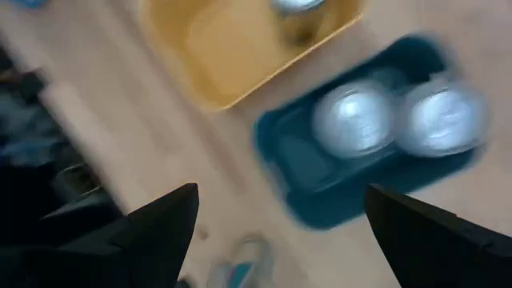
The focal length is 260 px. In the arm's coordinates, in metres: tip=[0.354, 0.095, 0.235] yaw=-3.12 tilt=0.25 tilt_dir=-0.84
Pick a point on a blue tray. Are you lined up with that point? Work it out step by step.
Blue tray: pixel (351, 173)
Spot straight below the gripper: (294, 130)
Gap right in the image ≈ 0.075 m
Gap up in the image ≈ -0.056 m
Image right, in the arm's axes = (cos(yaw), sin(yaw)) = (cos(-3.12), sin(-3.12)) = (-1.000, -0.022)
Image up, in the arm's axes = (-sin(yaw), cos(yaw)) = (0.022, -1.000)
Move = gap right · image right + gap up · image up = 0.075 · (-1.000, -0.022) + (-0.056) · (0.022, -1.000) = (-0.076, 0.054) m
Goal = tip + move = (0.354, 0.095) + (-0.076, 0.054) = (0.278, 0.149) m
Distance to move = √((-0.076)² + 0.054²) = 0.093 m
Lined up (within 0.02 m)? 0.093 ≥ 0.02, so no
